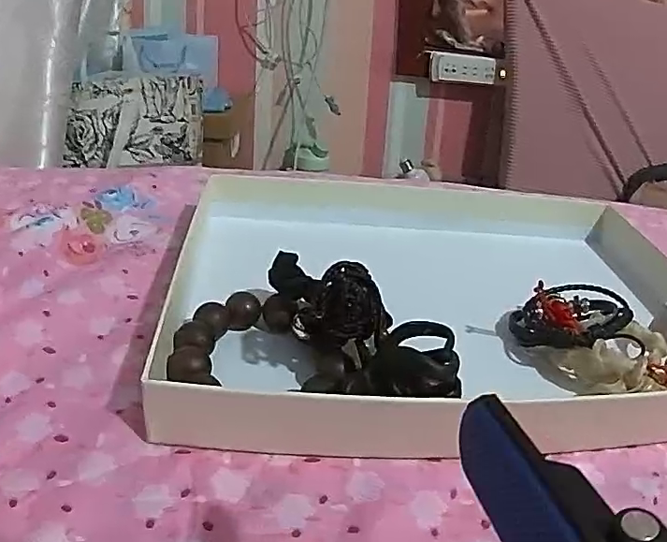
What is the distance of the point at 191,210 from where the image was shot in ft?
1.393

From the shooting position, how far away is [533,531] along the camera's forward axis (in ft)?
0.276

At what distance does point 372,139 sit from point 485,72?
0.287m

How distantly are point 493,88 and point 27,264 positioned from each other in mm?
1102

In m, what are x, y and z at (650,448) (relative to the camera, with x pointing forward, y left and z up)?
(0.240, -0.157, -0.085)

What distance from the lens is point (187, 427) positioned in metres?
0.212

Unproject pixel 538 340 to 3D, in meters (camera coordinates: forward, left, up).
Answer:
(0.294, -0.110, -0.037)

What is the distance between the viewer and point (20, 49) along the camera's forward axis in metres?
0.544

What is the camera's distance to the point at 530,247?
0.426 meters

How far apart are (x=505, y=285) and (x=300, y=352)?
161 millimetres

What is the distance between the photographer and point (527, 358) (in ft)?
0.985

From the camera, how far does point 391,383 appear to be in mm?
232

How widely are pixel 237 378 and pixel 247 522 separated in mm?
82

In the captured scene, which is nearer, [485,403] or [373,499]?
[485,403]

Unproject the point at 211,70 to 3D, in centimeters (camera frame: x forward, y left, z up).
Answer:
(110.2, 23.7, 40.6)

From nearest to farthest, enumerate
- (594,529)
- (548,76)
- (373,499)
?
(594,529) < (373,499) < (548,76)

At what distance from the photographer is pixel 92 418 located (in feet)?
0.728

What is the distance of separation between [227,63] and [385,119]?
0.355 metres

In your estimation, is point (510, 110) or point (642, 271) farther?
point (510, 110)

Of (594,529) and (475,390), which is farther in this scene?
(475,390)

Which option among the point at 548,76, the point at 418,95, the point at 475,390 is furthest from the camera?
the point at 418,95

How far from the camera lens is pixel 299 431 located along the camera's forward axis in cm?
21.5

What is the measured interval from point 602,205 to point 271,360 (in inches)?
12.71
